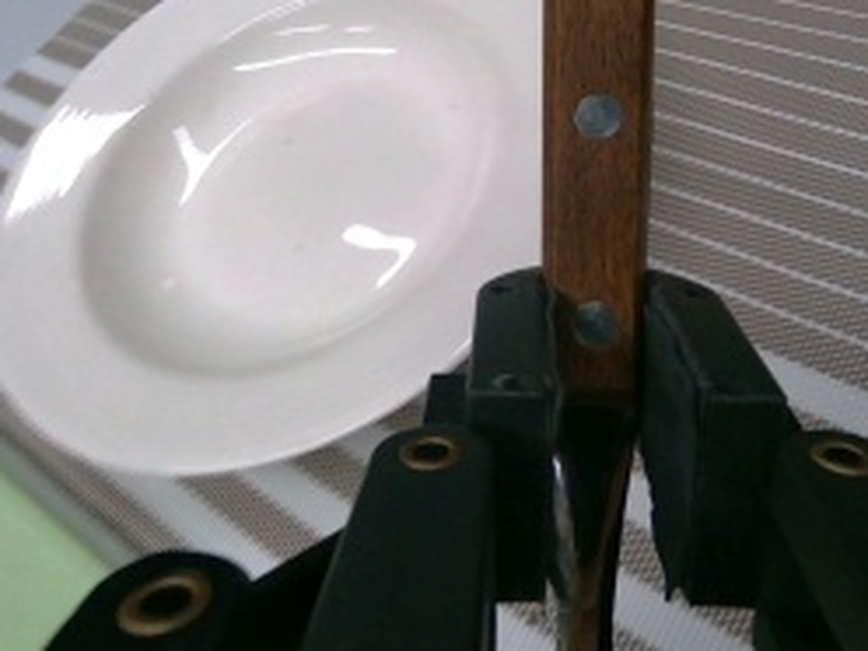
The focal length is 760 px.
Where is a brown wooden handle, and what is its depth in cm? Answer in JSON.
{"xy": [593, 316], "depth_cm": 8.7}
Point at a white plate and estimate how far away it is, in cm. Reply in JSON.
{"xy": [267, 211], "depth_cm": 26.9}
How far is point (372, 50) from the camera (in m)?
0.29
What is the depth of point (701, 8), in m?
0.27
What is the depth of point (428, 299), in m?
0.21
